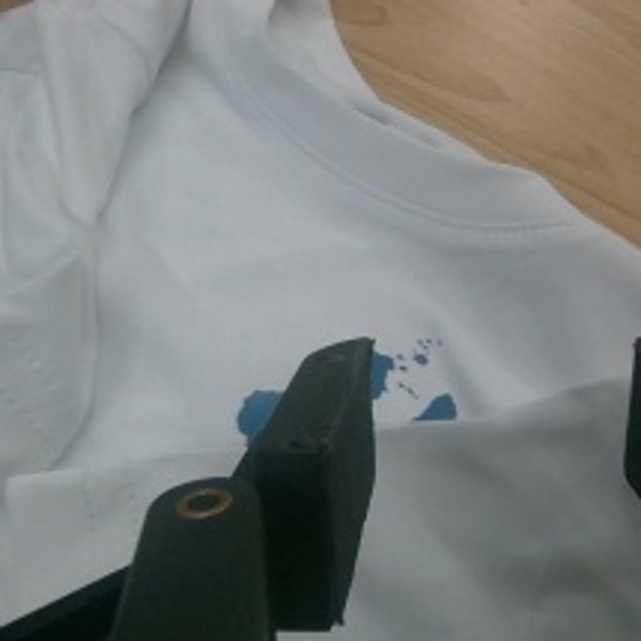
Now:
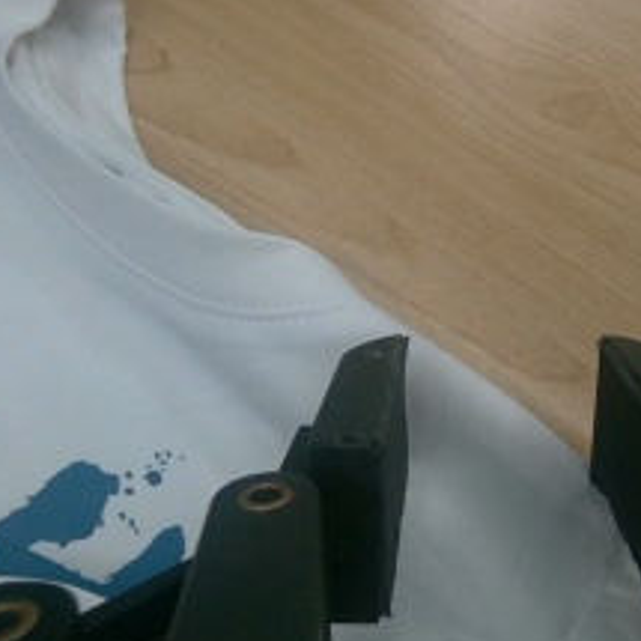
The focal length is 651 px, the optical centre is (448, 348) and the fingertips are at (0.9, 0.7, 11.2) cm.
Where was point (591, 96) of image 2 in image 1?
out of view
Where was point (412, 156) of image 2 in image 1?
[598, 99]
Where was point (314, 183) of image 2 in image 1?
[523, 115]
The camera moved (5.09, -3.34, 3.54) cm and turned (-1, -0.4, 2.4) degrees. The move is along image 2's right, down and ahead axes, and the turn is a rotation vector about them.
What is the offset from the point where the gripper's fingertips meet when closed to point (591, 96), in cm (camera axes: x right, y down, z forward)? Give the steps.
In image 1: out of view, so can't triangulate
Estimated depth ≈ 16.4 cm
Right of the camera = (x - centre x) * depth / focal length = (591 - 448) * 16.4 / 651 = 3.6 cm
Down from the camera = (y - centre y) * depth / focal length = (96 - 348) * 16.4 / 651 = -6.3 cm
From the fingertips = (right, down, depth) - fingertips = (3.6, -6.3, 16.4) - (0.9, 0.7, 11.2) = (2.7, -7.0, 5.2) cm
Between the fingers? no
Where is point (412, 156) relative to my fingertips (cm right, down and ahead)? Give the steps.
In image 1: (598, 99)
Lens distortion: small
Corrected for the turn = (598, 99) rotated by (1, 0.4, -2.4) degrees = (593, 79)
Shift in x = 593 - 412 = 181 px
Pixels from centre = 593 - 448 = 145 px
Depth = (focal length * move right - pixels from centre * move ahead) / shift = (651 * 5.09 - 145 * 3.54) / 181 = (3313.59 - 513.3) / 181 = 2800.29 / 181 = 15.5 cm
Right of the camera = (x - centre x) * depth / focal length = (412 - 448) * 15.5 / 651 = -0.9 cm
Down from the camera = (y - centre y) * depth / focal length = (156 - 348) * 15.5 / 651 = -4.6 cm
From the fingertips = (right, down, depth) - fingertips = (-0.9, -4.6, 15.5) - (0.9, 0.7, 11.2) = (-1.8, -5.3, 4.3) cm
Between the fingers? no
